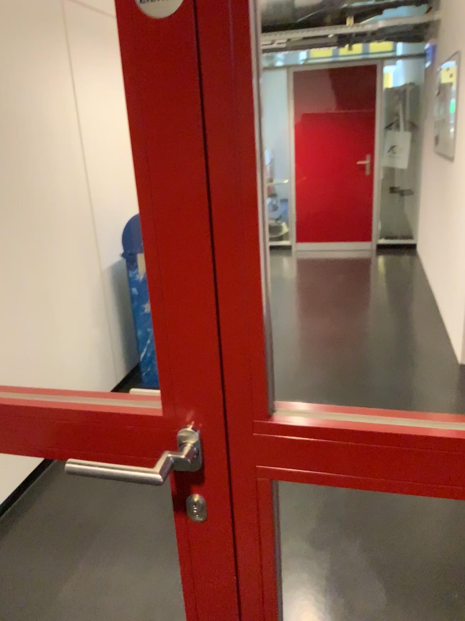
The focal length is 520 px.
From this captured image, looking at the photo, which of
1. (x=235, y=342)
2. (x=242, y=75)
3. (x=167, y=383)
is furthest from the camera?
(x=167, y=383)

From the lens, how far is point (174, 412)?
72cm

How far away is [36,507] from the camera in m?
2.22

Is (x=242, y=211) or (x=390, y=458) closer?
(x=242, y=211)

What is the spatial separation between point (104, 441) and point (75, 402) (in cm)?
7

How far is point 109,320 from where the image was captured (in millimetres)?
3078

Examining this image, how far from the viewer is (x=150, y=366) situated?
325 cm

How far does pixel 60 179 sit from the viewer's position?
2.54 metres

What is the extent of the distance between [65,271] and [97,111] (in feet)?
3.07

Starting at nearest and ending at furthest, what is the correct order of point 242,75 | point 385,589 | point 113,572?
point 242,75 → point 385,589 → point 113,572

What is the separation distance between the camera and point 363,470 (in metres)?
0.68

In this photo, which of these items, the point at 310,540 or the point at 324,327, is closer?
the point at 324,327

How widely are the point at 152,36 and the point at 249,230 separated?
0.77 ft

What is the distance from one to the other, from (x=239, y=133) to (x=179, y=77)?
89 millimetres

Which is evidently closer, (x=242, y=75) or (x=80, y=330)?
(x=242, y=75)

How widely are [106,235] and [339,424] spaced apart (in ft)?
8.42

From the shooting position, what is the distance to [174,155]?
60 centimetres

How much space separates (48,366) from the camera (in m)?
2.48

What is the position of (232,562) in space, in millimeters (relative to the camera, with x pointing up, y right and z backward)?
(-381, -1, -781)

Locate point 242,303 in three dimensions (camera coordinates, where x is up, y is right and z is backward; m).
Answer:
(0.01, 0.01, -0.64)

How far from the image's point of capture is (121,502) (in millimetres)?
2225

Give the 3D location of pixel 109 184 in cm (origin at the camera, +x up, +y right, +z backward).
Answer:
(72, -72, -300)

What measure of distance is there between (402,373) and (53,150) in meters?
1.90
